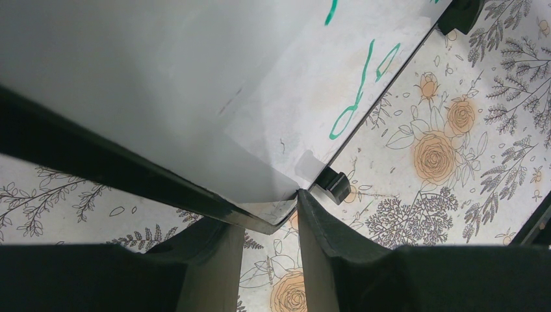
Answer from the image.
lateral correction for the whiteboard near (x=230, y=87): 6 mm left
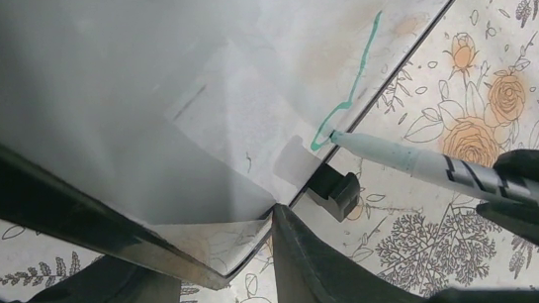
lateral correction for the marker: 69 mm right
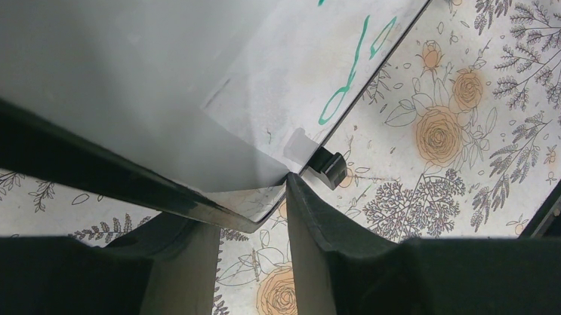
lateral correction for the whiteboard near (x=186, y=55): 9 mm left
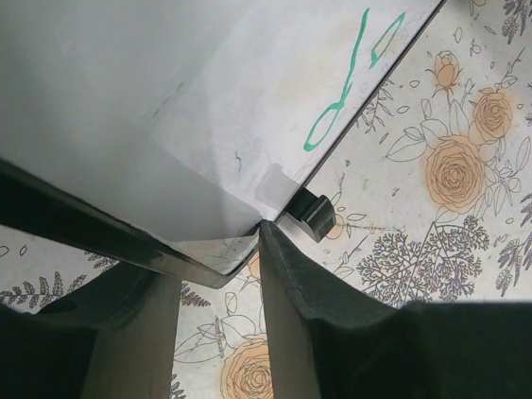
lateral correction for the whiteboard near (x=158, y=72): 7 mm left
